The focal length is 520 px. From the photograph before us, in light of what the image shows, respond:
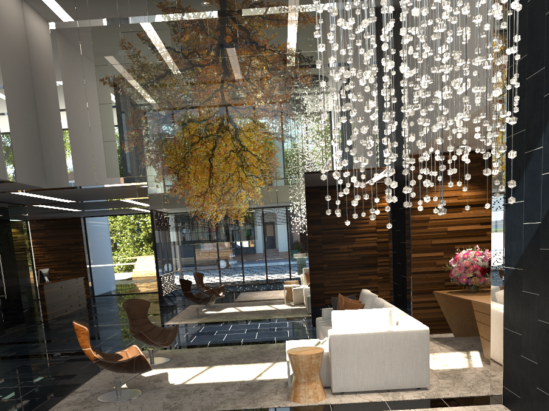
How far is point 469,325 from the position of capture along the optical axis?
7779 mm

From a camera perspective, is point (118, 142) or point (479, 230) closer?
point (479, 230)

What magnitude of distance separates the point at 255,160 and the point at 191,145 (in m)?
1.04

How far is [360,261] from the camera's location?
12483mm

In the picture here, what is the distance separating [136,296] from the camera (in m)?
17.6

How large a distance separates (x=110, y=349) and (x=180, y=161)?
3.32 metres

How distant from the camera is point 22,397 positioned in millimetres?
5883

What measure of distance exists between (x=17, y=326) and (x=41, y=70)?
5.36 m

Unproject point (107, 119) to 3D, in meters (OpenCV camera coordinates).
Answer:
(-2.63, -1.31, 8.85)

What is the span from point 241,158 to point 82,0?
3.93 metres

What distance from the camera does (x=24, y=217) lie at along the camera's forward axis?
12.5 m

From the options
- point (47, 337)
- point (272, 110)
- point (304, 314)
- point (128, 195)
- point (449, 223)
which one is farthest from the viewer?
point (128, 195)

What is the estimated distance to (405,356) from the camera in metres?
5.22

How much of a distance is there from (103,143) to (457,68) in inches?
297

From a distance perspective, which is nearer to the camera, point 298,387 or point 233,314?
point 298,387

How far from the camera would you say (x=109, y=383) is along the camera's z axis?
628 centimetres

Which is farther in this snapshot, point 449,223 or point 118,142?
point 118,142

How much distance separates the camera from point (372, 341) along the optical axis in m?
5.24

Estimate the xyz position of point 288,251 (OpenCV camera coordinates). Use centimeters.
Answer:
(25, 83, 961)

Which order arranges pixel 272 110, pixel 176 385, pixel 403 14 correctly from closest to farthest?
pixel 403 14 → pixel 176 385 → pixel 272 110

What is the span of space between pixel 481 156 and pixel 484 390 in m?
4.22

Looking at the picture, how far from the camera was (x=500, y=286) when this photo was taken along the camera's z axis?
189 inches

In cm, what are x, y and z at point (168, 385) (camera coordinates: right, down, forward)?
(-128, 213, 600)
